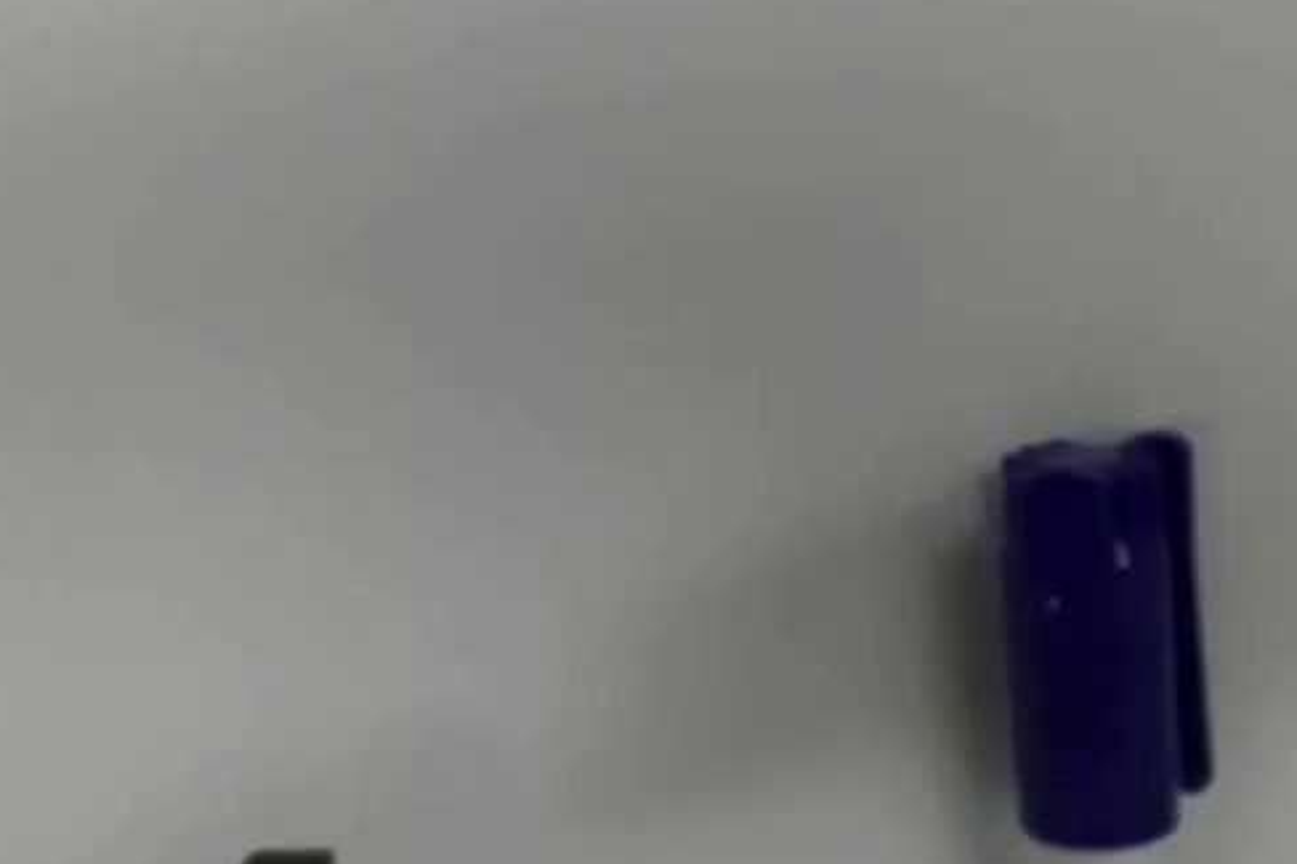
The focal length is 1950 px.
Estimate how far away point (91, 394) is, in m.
0.183
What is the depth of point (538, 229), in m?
0.180
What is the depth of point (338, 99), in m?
0.175
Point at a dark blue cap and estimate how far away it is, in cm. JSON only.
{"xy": [1104, 642], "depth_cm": 18.1}
